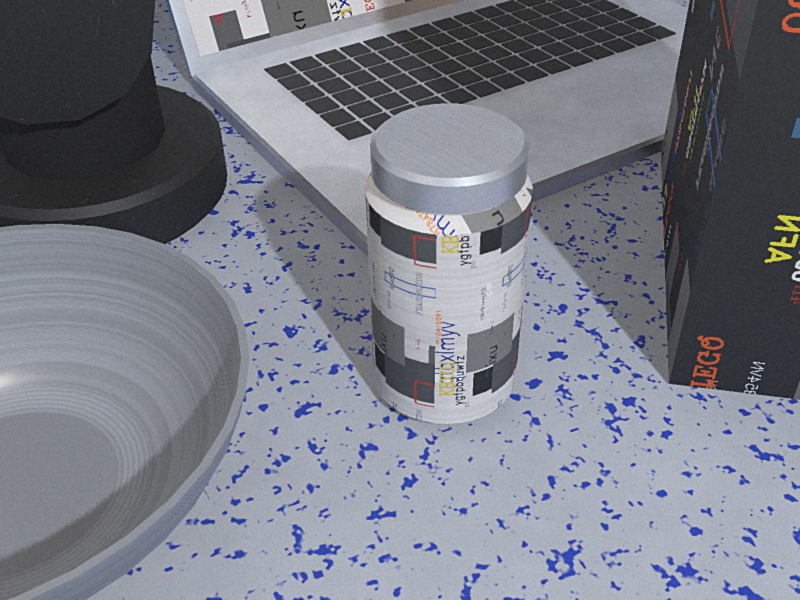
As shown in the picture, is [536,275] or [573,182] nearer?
[536,275]

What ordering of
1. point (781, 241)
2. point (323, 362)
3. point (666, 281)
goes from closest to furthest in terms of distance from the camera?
point (781, 241), point (323, 362), point (666, 281)

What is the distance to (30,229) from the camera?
40.1 centimetres

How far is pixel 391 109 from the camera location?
1.895ft

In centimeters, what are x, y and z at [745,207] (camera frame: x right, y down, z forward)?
(12.7, -3.4, 34.6)

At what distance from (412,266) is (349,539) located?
4.07 inches

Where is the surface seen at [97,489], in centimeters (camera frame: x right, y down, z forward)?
(-11.6, 7.3, 36.2)

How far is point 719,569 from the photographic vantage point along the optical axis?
336mm

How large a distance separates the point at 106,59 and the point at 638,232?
27.6 cm

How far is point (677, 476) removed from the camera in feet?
1.209

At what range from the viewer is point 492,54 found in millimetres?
633

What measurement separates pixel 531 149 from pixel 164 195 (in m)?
0.207

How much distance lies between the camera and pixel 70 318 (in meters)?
0.409

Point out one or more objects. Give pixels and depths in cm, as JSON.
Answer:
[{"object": "jar", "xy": [447, 259], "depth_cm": 33.1}]

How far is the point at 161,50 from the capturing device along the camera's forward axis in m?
0.675

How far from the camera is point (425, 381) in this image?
0.370 meters

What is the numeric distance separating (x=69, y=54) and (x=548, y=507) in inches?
11.13

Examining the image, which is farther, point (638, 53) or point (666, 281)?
point (638, 53)
